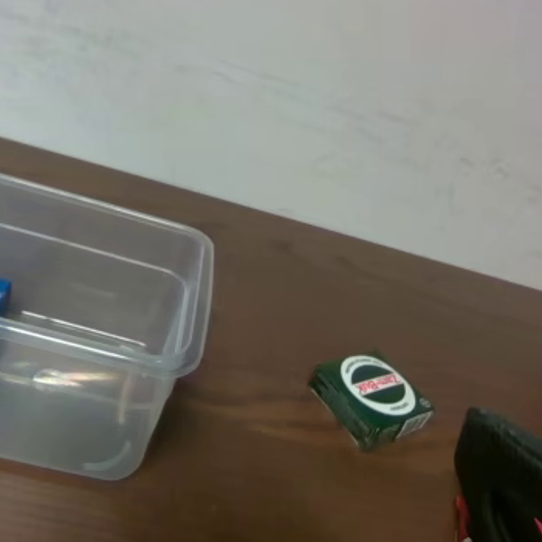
Query: depth from camera for the small green box
Result: roughly 342 mm
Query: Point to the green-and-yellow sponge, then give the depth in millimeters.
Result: I don't see a green-and-yellow sponge.
